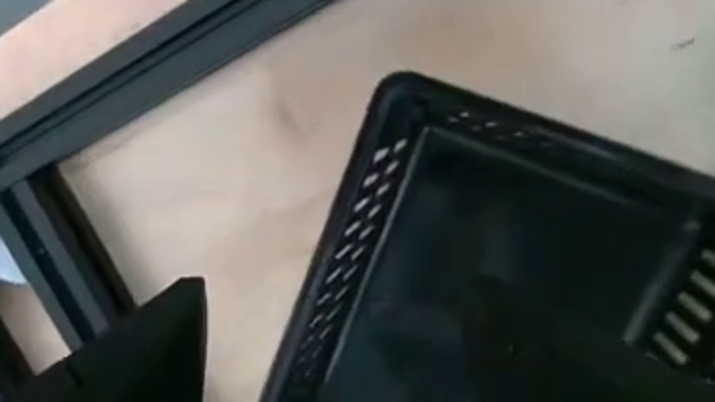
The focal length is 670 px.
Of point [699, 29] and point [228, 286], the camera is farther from point [228, 286].
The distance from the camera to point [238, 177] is 0.218 m.
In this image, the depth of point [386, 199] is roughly 0.205 m.
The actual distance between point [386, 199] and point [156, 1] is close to 0.096 m.
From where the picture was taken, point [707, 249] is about 0.201 m away.
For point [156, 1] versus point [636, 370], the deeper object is point [156, 1].
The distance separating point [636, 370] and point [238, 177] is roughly 0.160 m.
